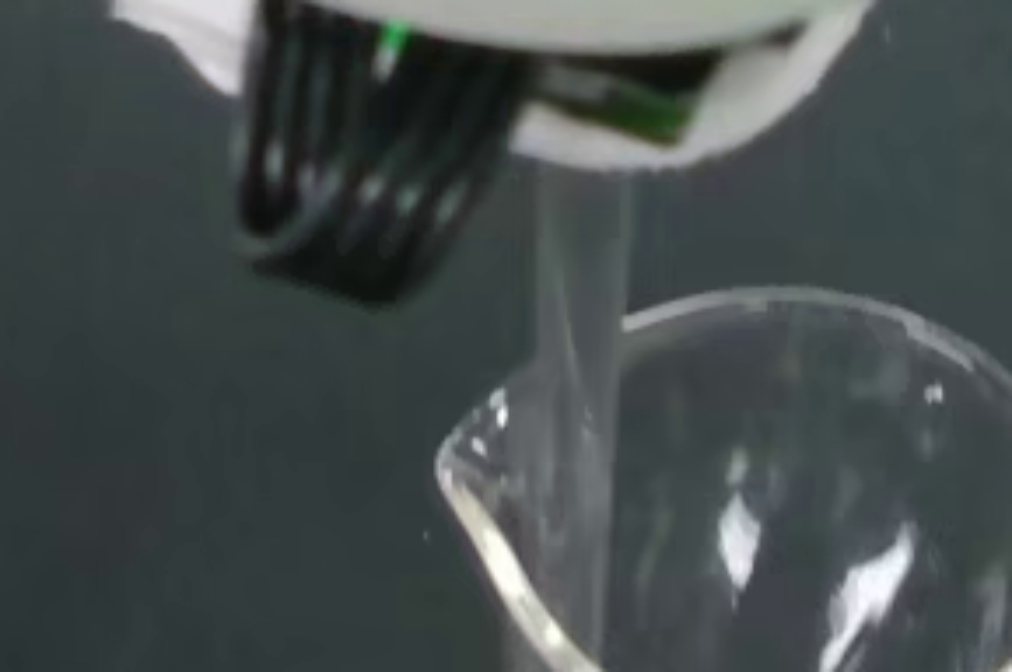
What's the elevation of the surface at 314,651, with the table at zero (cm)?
0.0

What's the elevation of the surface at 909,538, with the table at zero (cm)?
7.5

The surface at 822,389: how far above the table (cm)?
8.9

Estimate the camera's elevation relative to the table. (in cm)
29.6

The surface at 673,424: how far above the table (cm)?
8.4

